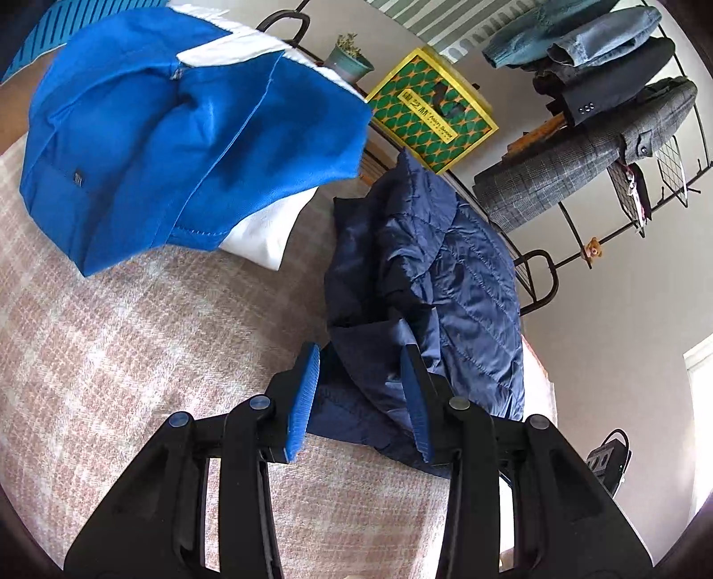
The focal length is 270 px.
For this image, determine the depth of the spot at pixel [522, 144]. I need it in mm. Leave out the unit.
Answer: 663
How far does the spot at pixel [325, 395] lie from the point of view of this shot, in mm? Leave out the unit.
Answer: 176
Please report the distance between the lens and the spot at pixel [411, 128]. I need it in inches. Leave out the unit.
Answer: 28.5
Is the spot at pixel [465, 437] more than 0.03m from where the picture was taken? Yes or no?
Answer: yes
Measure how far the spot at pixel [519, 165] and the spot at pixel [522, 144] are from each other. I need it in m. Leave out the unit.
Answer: 0.102
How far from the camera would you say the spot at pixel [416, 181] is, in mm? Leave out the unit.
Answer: 270
